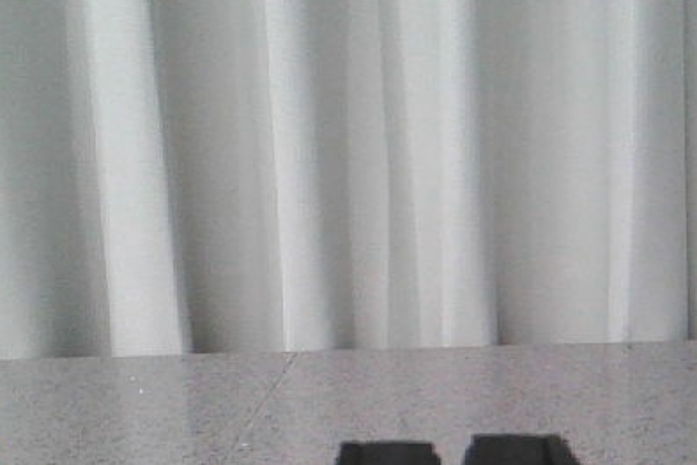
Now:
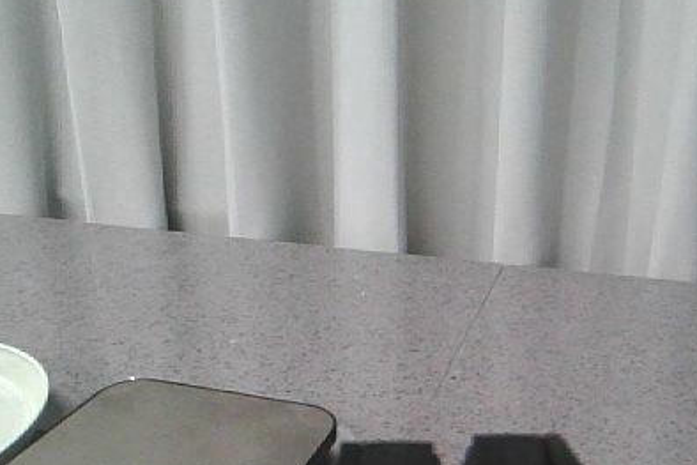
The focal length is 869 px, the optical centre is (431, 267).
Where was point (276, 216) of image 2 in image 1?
[43, 333]
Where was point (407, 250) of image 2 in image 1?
[193, 350]
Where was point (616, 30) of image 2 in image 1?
[382, 111]
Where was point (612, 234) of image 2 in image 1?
[404, 310]
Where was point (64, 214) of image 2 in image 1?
out of view
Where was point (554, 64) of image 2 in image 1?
[326, 146]
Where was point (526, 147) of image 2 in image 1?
[307, 229]
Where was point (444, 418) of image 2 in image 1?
out of view
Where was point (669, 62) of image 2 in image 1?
[434, 136]
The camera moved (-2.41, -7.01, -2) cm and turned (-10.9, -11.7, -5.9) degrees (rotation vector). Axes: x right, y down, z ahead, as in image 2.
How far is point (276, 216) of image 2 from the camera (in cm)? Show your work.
Same point in image 1: (43, 333)
Lens distortion: small
Corrected for the turn = (43, 333) rotated by (10.9, 11.7, 5.9) degrees = (243, 139)
Shift in y = 139 - 216 = -77 px
Pixels from centre = 139 - 267 = -128 px
Depth = (focal length × move down - pixels from centre × move ahead) / shift = (869 × (-7.01) - (-128) × (-2)) / (-77) = (-6091.69 - 256) / (-77) = -6347.69 / (-77) = 82.4 cm
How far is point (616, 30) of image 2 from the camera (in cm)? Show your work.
Same point in image 1: (382, 111)
Lens distortion: small
Corrected for the turn = (382, 111) rotated by (10.9, 11.7, 5.9) degrees = (589, -66)
Shift in y = -66 - 30 = -96 px
Pixels from centre = -66 - 267 = -333 px
Depth = (focal length × move down - pixels from centre × move ahead) / shift = (869 × (-7.01) - (-333) × (-2)) / (-96) = (-6091.69 - 666) / (-96) = -6757.69 / (-96) = 70.4 cm
